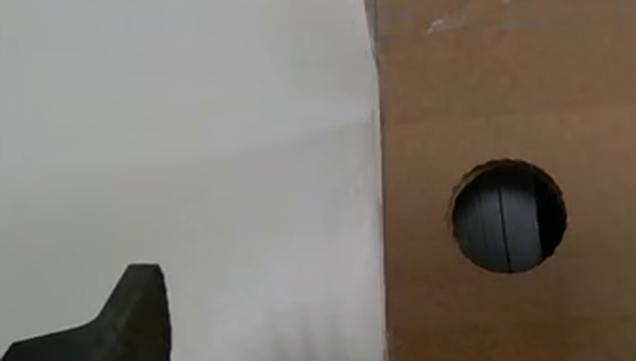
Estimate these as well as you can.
Input: In this photo, does the point at (x=582, y=195) lie less than 4 inches from the point the shot was taken from?
Output: No.
Input: Distance of the point at (x=36, y=94) from the lens in inches? Round it. Reply in plain English.
Output: Around 17 inches.
Input: camera to the point at (x=249, y=184) distance pls
Give it in inches. Round it. Reply in plain English.
Output: Around 16 inches.
Input: How far away does the point at (x=19, y=111) sit from the point where this was shot in inches? Round it. Reply in plain English.
Output: Close to 17 inches.
Input: How far is the point at (x=21, y=36) from where the picture was taken in inches? Round it. Reply in plain English.
Output: 17 inches.
Input: How far away does the point at (x=350, y=17) sit from the point where this was shot in inches? Round it. Reply in plain English.
Output: About 16 inches from the camera.
Input: Could you check if the point at (x=302, y=202) is closer to the camera than 35 inches?
Output: Yes.
